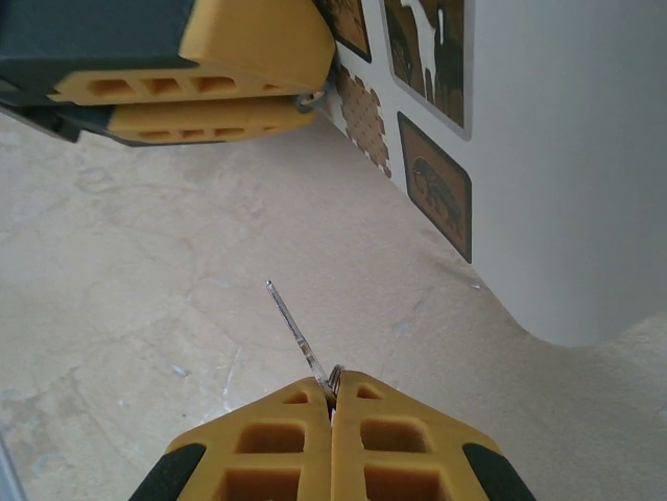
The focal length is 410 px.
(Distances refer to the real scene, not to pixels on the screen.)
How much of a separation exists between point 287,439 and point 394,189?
143 mm

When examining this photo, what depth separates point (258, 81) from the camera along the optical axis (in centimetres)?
9.8

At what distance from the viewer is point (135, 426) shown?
0.20m

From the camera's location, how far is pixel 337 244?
0.20 m

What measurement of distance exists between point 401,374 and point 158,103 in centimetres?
12.7

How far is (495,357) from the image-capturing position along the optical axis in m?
0.15

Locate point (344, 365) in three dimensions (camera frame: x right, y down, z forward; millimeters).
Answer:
(5, 48, 172)

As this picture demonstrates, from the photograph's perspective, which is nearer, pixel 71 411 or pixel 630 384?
pixel 630 384

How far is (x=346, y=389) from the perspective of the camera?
83 mm

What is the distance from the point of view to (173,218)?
244 mm

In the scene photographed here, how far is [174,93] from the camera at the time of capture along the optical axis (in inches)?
3.89

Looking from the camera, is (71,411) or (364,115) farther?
(71,411)

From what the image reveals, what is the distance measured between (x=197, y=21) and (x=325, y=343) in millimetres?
132

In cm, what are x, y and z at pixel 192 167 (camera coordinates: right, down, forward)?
(-8.8, -5.2, 25.6)

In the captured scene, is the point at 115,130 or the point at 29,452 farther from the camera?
the point at 29,452

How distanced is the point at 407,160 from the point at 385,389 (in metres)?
0.05

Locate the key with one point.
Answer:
(298, 332)

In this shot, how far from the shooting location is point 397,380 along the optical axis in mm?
162
